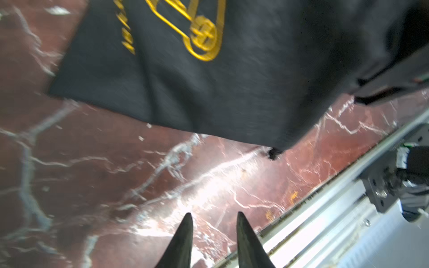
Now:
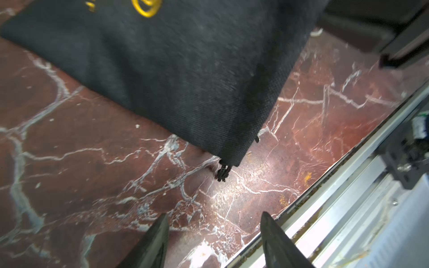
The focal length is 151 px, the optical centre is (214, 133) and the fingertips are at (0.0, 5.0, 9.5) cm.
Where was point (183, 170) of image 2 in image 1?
[182, 183]
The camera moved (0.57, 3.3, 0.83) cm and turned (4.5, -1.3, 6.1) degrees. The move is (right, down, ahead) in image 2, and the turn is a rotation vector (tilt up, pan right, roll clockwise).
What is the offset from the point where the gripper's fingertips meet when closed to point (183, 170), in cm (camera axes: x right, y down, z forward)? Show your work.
Match in image 1: (182, 183)
Lens distortion: small
Without the rotation = (182, 183) rotated by (-4.5, 1.3, -6.1) degrees = (191, 199)
Parallax in y = 199 − 170 = 29 px
Pixels from centre = 199 − 133 = 66 px
Depth = (focal length × move down − pixels from centre × move ahead) ÷ parallax = (151 × 3.3 − 66 × 0.83) ÷ 29 = (498.3 − 54.78) ÷ 29 = 443.52 ÷ 29 = 15.3 cm
Right of the camera ≈ -3.1 cm
Down from the camera ≈ 3.6 cm
Offset = (right, down, depth) − fingertips = (-3.1, 3.6, 15.3) − (0.0, 5.0, 9.5) = (-3.1, -1.4, 5.8) cm
Would the fingertips close on that exact spot? no
